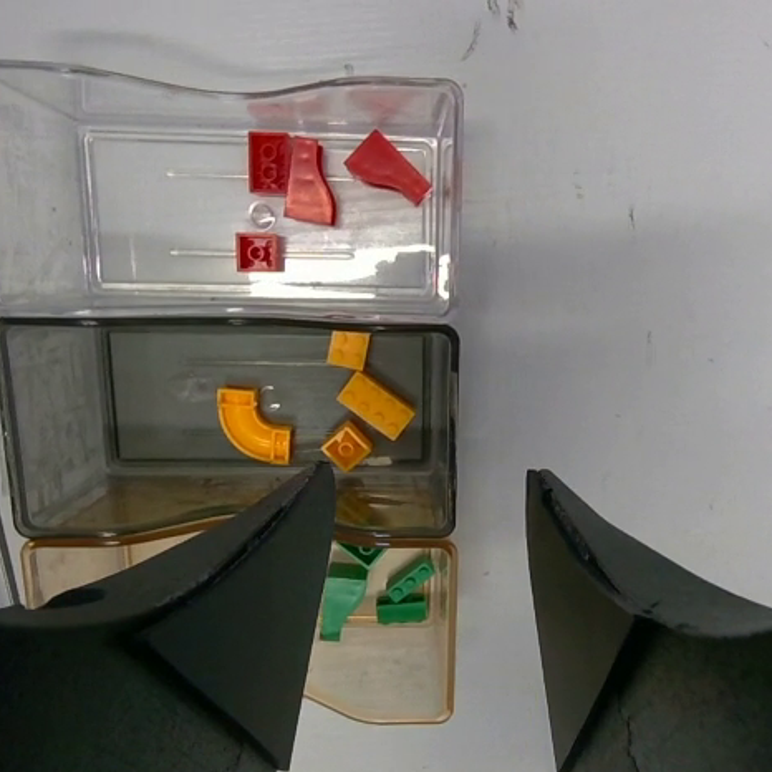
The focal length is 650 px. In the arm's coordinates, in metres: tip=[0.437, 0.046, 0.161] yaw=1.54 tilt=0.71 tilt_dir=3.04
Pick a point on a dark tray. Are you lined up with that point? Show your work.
Dark tray: at (42, 398)
Going straight down, the gripper lands at: (424, 384)
Offset right in the picture ~ -0.146 m
Offset up in the picture ~ 0.001 m
Picture right, in the arm's axes = (cos(yaw), sin(yaw)) = (cos(1.54), sin(1.54)) = (0.031, 1.000)
Picture up, in the arm's axes = (-sin(yaw), cos(yaw)) = (-1.000, 0.031)
Move = offset right * picture right + offset up * picture up = -0.146 * (0.031, 1.000) + 0.001 * (-1.000, 0.031) = (-0.006, -0.146) m
Goal = tip + move = (0.437, 0.046) + (-0.006, -0.146) = (0.431, -0.100) m
Distance to move = sqrt((-0.006)**2 + (-0.146)**2) = 0.146 m
Lined up (within 0.02 m)? 0.146 >= 0.02, so no
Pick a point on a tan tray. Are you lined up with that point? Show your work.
Tan tray: at (398, 663)
Going straight down, the gripper lands at: (424, 384)
Offset right in the picture ~ -0.011 m
Offset up in the picture ~ -0.125 m
Picture right, in the arm's axes = (cos(yaw), sin(yaw)) = (cos(1.54), sin(1.54)) = (0.031, 1.000)
Picture up, in the arm's axes = (-sin(yaw), cos(yaw)) = (-1.000, 0.031)
Move = offset right * picture right + offset up * picture up = -0.011 * (0.031, 1.000) + (-0.125) * (-1.000, 0.031) = (0.125, -0.015) m
Goal = tip + move = (0.437, 0.046) + (0.125, -0.015) = (0.562, 0.031) m
Distance to move = sqrt(0.125**2 + (-0.015)**2) = 0.126 m
Lined up (within 0.02 m)? 0.126 >= 0.02, so no
